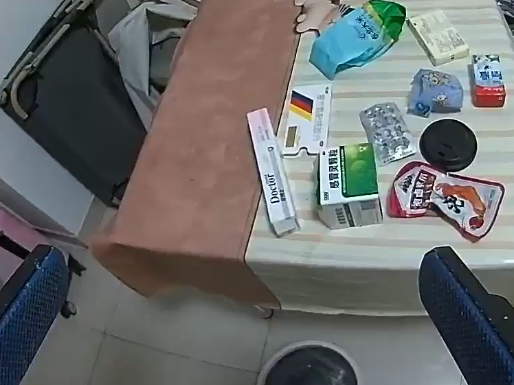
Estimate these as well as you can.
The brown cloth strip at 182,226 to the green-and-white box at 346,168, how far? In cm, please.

roughly 28.1 cm

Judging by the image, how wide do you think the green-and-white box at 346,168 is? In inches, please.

roughly 3.1 in

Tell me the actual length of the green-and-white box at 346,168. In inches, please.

roughly 4.4 in

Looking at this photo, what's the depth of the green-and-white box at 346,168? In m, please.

roughly 0.552 m

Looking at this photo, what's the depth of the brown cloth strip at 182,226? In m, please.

roughly 0.666 m

